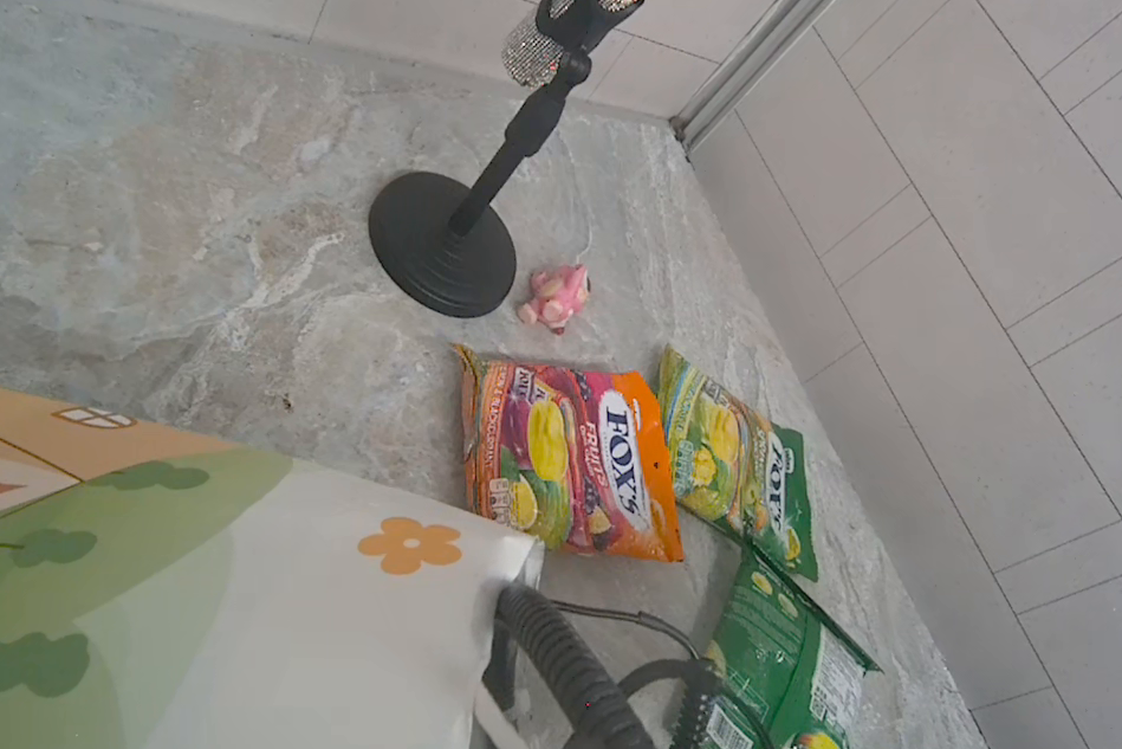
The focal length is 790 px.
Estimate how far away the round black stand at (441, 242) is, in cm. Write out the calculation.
Actual size ≈ 11.3 cm
Endpoints: (385, 186), (500, 302)
Apparent size = √((500 − 385)² + (302 − 186)²) = 163 px
Distance from the camera = focal length × actual size / apparent size = 790 × 11.3 / 163 = 54.8 cm
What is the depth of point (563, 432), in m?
0.517
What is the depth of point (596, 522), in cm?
50.4
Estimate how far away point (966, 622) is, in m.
0.759
